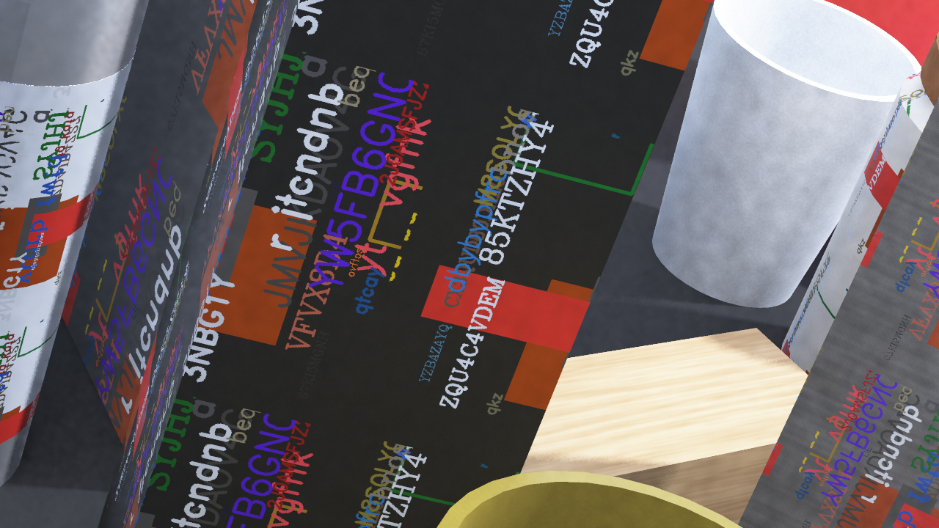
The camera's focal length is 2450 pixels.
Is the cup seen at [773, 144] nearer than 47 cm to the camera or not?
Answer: No.
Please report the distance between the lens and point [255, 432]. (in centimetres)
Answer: 45.1
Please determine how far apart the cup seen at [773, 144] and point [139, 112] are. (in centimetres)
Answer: 20.9
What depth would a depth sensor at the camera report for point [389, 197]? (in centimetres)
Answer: 42.6
